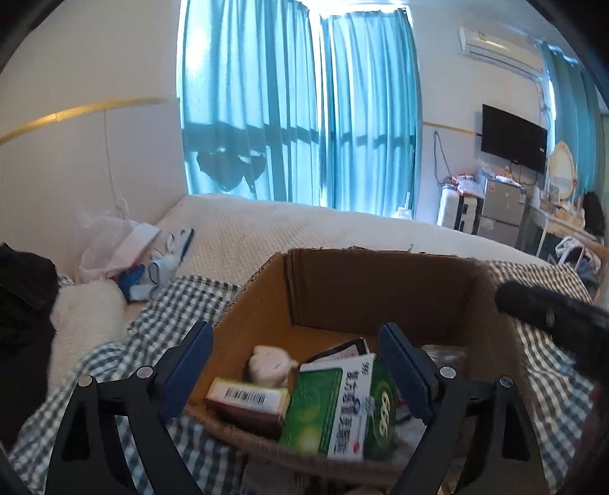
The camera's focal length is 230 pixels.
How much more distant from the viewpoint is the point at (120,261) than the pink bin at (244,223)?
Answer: I can't tell, because I don't see any pink bin.
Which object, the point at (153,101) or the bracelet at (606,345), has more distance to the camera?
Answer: I can't see the bracelet here.
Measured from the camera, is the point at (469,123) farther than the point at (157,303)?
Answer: Yes
